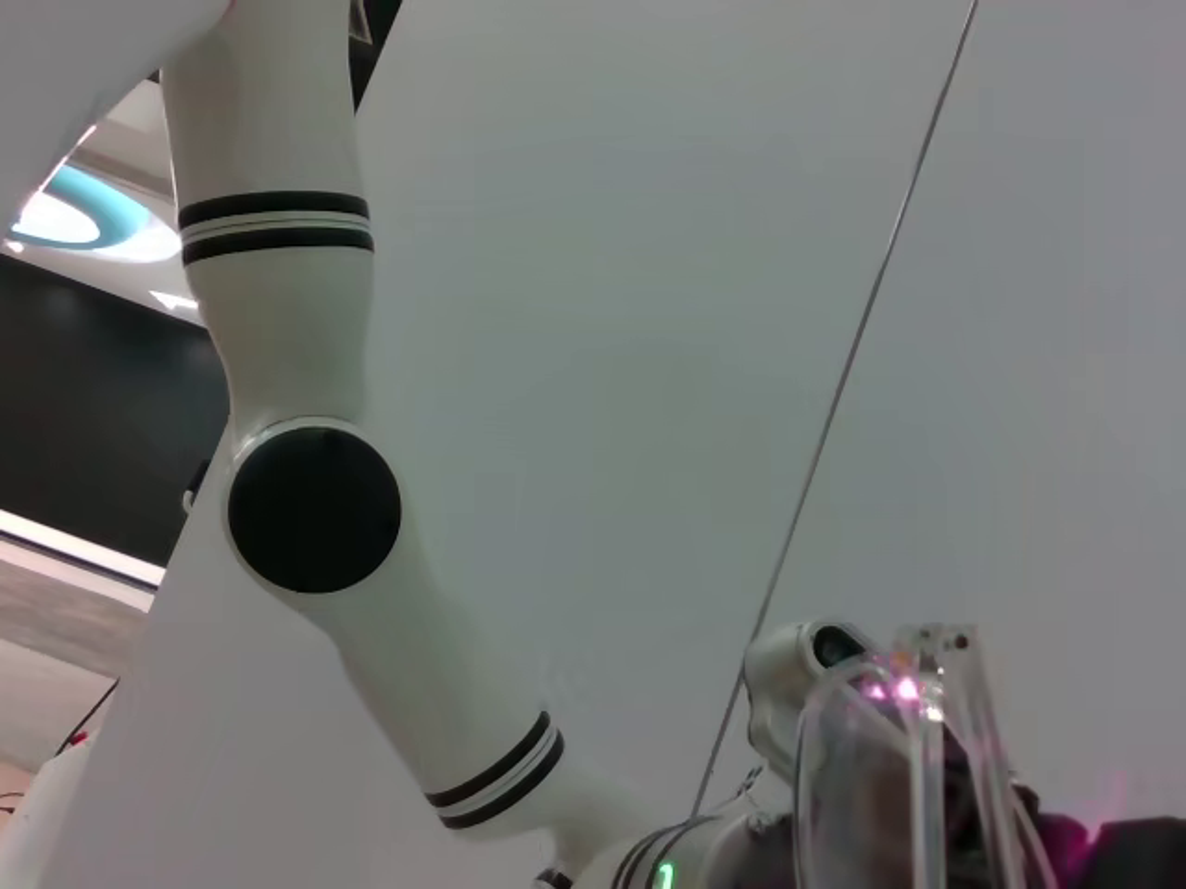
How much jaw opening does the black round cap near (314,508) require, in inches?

About 2.2 inches

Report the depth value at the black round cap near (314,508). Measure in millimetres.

About 381 millimetres

